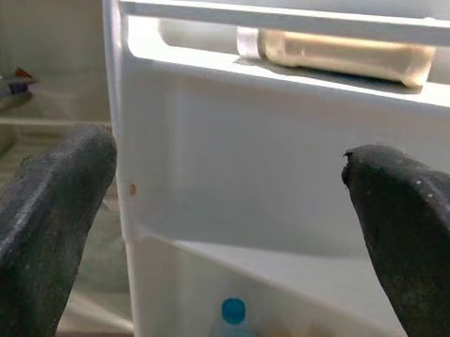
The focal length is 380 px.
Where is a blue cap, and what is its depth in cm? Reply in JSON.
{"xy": [233, 307], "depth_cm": 47.8}
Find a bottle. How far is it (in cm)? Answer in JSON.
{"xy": [403, 62], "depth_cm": 23.8}
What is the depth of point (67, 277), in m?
0.076
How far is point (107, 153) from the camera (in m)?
0.098
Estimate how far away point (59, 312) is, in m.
0.074
